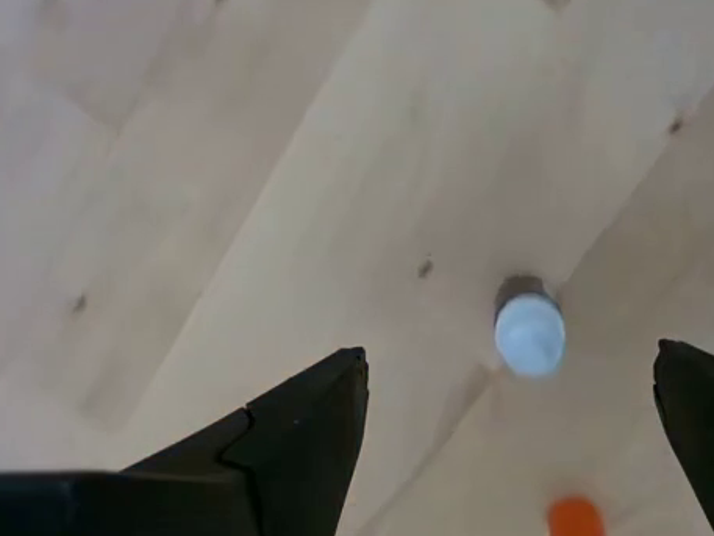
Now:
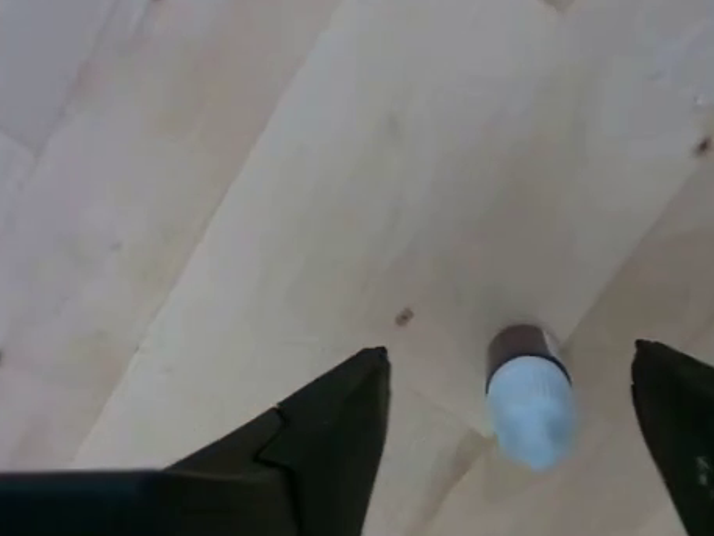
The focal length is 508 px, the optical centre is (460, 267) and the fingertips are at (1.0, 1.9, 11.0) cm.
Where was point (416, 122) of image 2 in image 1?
[435, 105]
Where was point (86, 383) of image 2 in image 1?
[156, 326]
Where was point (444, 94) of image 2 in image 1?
[459, 82]
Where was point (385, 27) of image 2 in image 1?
[410, 24]
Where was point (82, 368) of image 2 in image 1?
[152, 313]
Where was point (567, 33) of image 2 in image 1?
[563, 30]
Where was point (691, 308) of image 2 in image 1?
[664, 265]
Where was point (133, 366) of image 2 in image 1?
[196, 310]
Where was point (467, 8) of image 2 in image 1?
[479, 8]
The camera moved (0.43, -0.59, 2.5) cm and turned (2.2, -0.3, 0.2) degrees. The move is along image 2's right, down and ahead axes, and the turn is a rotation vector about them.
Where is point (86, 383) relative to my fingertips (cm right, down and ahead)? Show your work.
Same point in image 1: (156, 326)
Lens distortion: small
Without the rotation = (156, 326) rotated by (-2.2, 0.3, -0.2) degrees = (158, 347)
Parallax in x = 158 - 86 = 72 px
Pixels from centre = 158 - 460 = -302 px
Depth = (focal length * move right - pixels from centre * move ahead) / parallax = (508 * 0.43 - (-302) * 2.5) / 72 = (218.44 - (-755)) / 72 = 973.44 / 72 = 13.5 cm
Right of the camera ~ -10.1 cm
Down from the camera ~ 3.1 cm
From the fingertips = (right, down, depth) - fingertips = (-10.1, 3.1, 13.5) - (1.0, 1.9, 11.0) = (-11.1, 1.2, 2.5) cm
Is that point where the fingertips would close? no
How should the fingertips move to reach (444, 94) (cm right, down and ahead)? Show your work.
Same point in image 1: (459, 82)
Lens distortion: small
Without the rotation = (459, 82) rotated by (-2.2, 0.3, -0.2) degrees = (461, 104)
Parallax in x = 461 - 444 = 17 px
Pixels from centre = 461 - 460 = 1 px
Depth = (focal length * move right - pixels from centre * move ahead) / parallax = (508 * 0.43 - 1 * 2.5) / 17 = (218.44 - 2.5) / 17 = 215.94 / 17 = 12.7 cm
Right of the camera = (x - centre x) * depth / focal length = (444 - 460) * 12.7 / 508 = -0.4 cm
Down from the camera = (y - centre y) * depth / focal length = (94 - 267) * 12.7 / 508 = -4.3 cm
From the fingertips = (right, down, depth) - fingertips = (-0.4, -4.3, 12.7) - (1.0, 1.9, 11.0) = (-1.4, -6.2, 1.7) cm
Is that point where the fingertips would close? no
